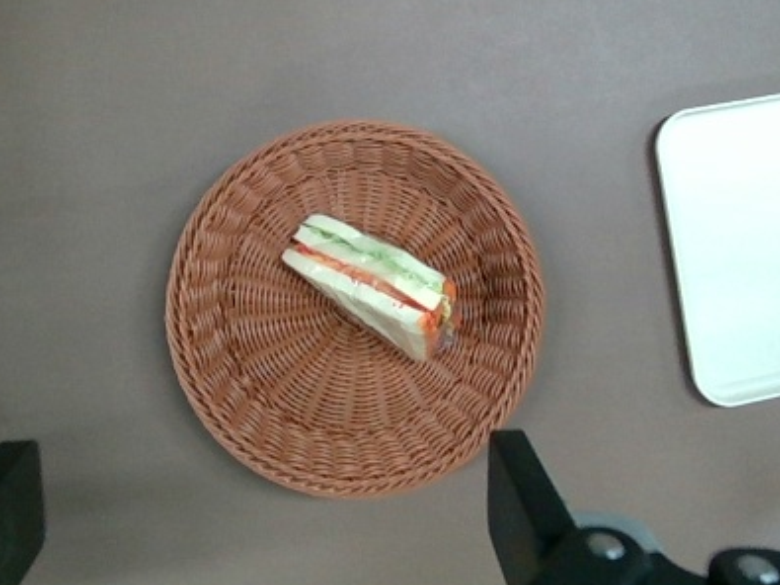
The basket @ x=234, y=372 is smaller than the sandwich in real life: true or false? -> False.
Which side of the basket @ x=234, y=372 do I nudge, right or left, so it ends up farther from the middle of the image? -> Right.
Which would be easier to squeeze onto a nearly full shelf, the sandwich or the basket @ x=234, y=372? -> The sandwich.
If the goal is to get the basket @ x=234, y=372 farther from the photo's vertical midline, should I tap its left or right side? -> Right.
